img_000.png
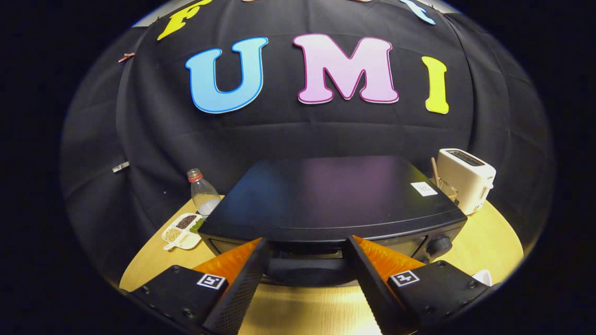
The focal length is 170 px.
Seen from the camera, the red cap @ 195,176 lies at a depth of 28.3 cm.
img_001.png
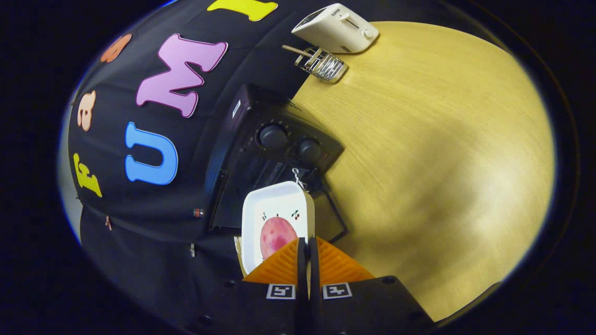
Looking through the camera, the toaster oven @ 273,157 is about 24.9 cm away.
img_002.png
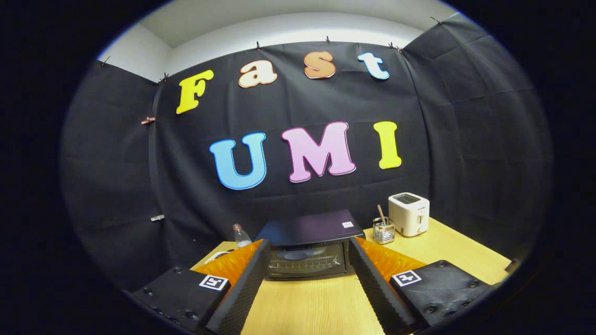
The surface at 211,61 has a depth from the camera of 91.5 cm.
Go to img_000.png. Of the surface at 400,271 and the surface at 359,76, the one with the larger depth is the surface at 359,76.
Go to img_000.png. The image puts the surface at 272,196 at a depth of 21.5 cm.
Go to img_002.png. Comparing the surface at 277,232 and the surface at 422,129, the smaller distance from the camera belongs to the surface at 277,232.
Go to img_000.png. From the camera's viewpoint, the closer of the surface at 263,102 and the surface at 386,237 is the surface at 386,237.
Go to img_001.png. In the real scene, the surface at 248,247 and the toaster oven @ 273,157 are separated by 15.2 cm, point to point.
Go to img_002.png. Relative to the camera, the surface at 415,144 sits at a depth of 87.0 cm.
